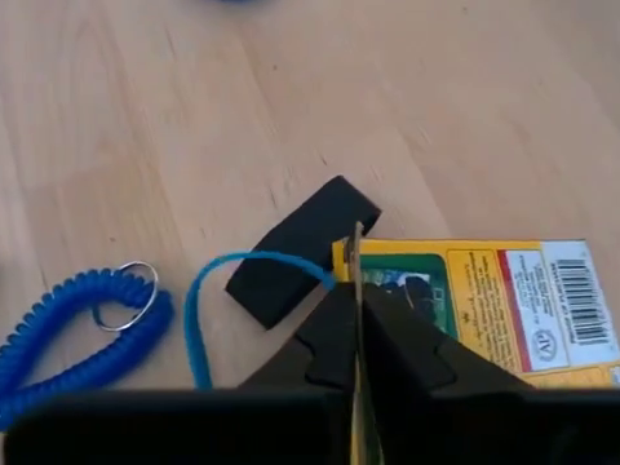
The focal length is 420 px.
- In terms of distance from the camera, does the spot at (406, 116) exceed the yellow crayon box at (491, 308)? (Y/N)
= Y
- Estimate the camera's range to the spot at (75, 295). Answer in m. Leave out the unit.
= 0.134
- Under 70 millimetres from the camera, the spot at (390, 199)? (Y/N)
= N
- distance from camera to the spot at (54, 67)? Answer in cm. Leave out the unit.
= 16.8
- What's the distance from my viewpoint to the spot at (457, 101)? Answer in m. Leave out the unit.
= 0.175
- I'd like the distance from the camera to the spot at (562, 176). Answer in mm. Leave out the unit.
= 167
